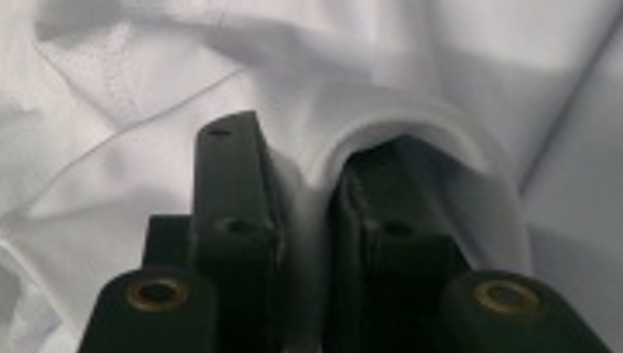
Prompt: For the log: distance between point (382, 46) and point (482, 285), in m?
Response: Roughly 0.079 m

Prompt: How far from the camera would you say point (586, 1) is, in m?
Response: Roughly 0.134 m

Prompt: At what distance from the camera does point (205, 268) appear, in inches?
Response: Roughly 3.0 in

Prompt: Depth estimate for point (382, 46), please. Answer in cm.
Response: Roughly 14.4 cm

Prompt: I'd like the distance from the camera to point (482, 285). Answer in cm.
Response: Roughly 7.3 cm

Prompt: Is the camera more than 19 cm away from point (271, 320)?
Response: No

